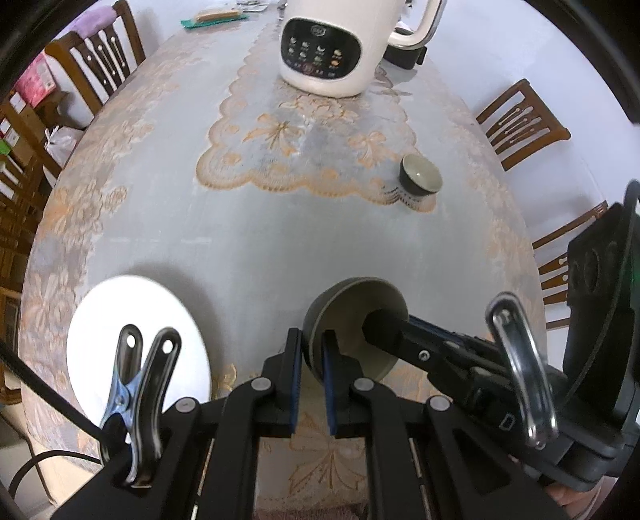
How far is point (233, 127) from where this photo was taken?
0.853ft

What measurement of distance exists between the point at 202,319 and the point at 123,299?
0.240ft

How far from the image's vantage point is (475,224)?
0.964 ft

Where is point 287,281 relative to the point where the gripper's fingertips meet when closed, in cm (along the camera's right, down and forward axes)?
(-2.1, -2.7, 8.7)

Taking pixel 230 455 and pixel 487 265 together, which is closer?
pixel 230 455

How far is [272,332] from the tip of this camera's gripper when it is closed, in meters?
0.08

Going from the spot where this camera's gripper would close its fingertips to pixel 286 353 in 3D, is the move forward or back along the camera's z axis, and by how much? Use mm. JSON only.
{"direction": "back", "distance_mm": 33}

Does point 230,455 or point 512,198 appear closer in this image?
point 230,455

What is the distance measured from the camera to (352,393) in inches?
2.95

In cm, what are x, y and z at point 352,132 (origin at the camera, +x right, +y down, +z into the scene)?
(5.7, -19.3, 29.3)

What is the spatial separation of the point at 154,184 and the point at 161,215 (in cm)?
4.6

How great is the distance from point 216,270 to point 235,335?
60 mm

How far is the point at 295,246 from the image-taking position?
0.751 feet

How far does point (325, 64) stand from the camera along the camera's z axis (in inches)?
9.38

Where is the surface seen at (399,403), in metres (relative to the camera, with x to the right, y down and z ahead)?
(0.029, 0.042, 0.069)

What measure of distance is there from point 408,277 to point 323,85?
0.29 metres

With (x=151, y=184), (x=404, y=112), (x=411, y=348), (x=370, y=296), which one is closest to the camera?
(x=411, y=348)

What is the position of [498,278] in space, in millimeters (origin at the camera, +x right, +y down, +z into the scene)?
(269, 8, 276)

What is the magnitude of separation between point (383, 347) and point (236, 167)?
0.755ft

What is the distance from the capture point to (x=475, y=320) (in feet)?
0.81

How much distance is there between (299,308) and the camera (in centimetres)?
21.3

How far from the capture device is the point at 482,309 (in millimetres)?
255

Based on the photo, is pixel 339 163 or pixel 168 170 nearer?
pixel 168 170

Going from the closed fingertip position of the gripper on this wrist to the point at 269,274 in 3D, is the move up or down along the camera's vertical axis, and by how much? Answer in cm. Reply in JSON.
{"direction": "up", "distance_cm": 3.4}

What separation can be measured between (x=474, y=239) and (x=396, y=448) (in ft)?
1.07

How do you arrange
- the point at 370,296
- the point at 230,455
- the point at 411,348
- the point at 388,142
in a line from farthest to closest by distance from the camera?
the point at 388,142
the point at 370,296
the point at 411,348
the point at 230,455

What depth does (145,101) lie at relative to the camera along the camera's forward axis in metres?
0.25
